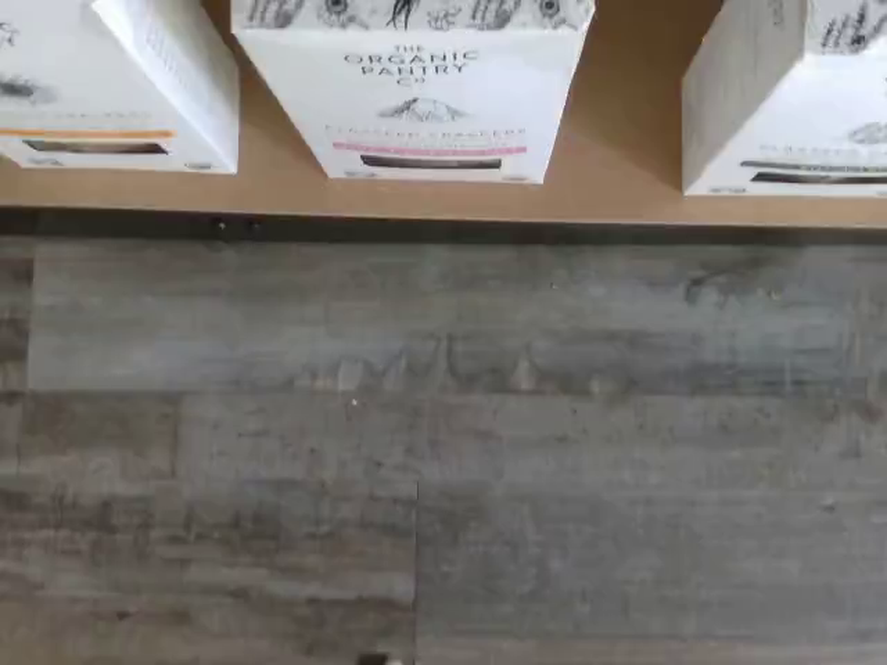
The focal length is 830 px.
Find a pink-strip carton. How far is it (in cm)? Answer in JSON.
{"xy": [430, 96], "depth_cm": 33.2}
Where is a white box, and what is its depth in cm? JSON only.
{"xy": [810, 104], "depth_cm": 31.8}
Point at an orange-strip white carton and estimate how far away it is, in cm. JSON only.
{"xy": [111, 85], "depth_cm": 34.9}
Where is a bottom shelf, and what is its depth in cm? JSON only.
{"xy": [622, 139], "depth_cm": 46.2}
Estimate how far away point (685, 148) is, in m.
0.451
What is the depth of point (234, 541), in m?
0.513
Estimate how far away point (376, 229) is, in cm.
52.9
